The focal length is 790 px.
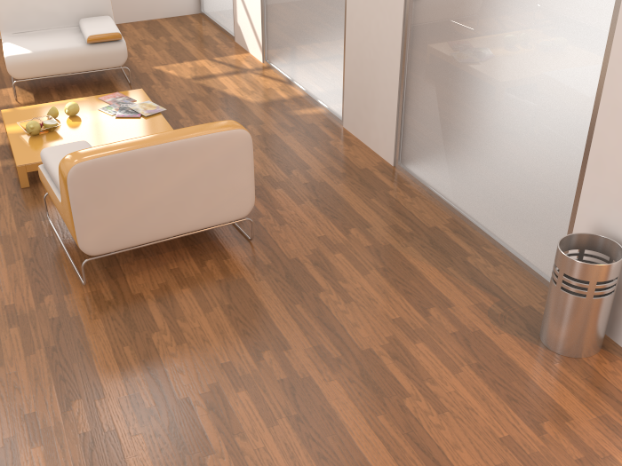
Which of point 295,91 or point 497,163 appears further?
point 295,91

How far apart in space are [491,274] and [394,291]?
1.64 ft

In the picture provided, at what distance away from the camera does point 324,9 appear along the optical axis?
5404 mm

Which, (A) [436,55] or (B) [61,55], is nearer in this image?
(A) [436,55]

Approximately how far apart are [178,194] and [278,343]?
90 centimetres

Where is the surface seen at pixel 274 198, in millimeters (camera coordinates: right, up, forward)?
(-213, 198, 4530)

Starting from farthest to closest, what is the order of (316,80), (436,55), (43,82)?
(43,82) > (316,80) > (436,55)

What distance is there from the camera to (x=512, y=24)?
3.64 m

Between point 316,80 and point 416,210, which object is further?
point 316,80

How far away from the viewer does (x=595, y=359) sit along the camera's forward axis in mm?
3283

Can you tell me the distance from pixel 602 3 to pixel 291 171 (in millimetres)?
2159

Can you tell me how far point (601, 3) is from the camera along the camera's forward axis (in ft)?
10.3

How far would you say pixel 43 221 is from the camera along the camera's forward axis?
14.1 ft

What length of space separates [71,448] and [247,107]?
3464 millimetres

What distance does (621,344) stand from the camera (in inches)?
132

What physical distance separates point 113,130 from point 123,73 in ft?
5.34

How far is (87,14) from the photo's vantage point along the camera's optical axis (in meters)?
6.41

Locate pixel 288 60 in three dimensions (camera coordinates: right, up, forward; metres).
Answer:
(-0.18, 1.33, 6.19)

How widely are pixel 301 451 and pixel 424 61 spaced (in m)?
2.41

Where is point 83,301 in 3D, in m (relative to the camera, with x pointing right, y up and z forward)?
(-1.07, -0.32, 3.62)

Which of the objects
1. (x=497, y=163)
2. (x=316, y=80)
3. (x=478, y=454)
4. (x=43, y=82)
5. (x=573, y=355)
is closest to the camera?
(x=478, y=454)

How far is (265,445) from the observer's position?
2828 mm

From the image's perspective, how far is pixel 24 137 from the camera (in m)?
4.94
